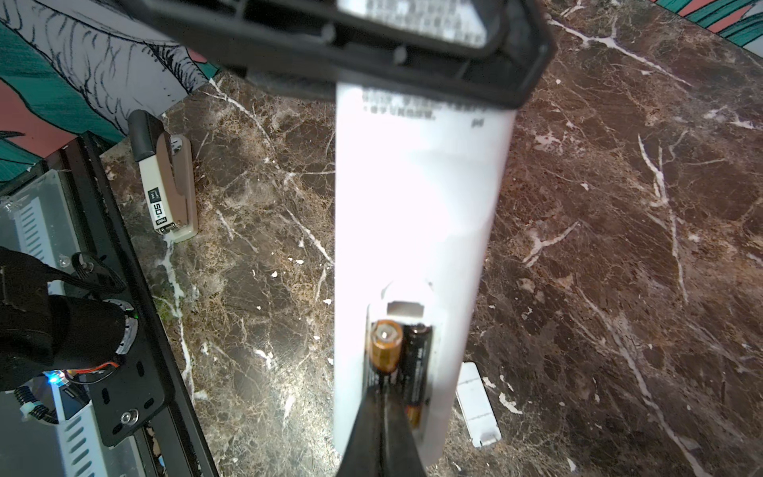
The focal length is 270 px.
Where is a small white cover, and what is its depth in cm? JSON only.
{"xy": [479, 406], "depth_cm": 23.5}
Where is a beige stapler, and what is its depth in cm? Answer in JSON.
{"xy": [167, 182], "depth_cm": 31.5}
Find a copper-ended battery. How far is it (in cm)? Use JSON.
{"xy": [386, 343], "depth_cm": 8.3}
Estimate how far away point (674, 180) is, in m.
0.273
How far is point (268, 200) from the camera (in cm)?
33.1
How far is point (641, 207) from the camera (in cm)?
27.0
